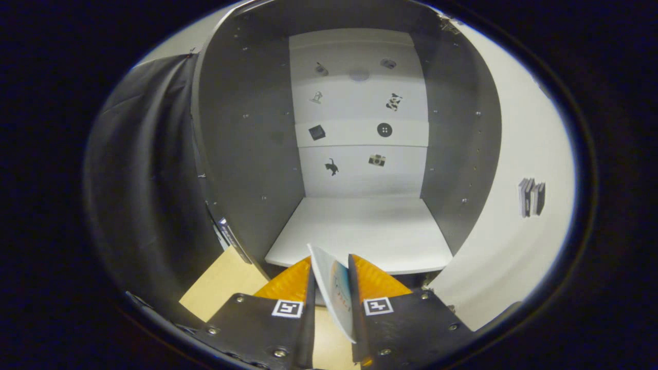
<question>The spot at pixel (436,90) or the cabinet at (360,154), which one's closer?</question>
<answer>The spot at pixel (436,90).</answer>
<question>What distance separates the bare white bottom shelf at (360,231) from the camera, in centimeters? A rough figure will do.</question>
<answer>32 centimeters.</answer>
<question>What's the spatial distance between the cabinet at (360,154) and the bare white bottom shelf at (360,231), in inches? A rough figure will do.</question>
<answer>9 inches.</answer>
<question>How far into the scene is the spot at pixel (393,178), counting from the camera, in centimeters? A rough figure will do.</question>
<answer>44 centimeters.</answer>
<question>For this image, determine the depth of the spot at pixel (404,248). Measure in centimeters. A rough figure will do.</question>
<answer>26 centimeters.</answer>
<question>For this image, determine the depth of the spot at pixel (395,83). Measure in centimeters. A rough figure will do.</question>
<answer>32 centimeters.</answer>
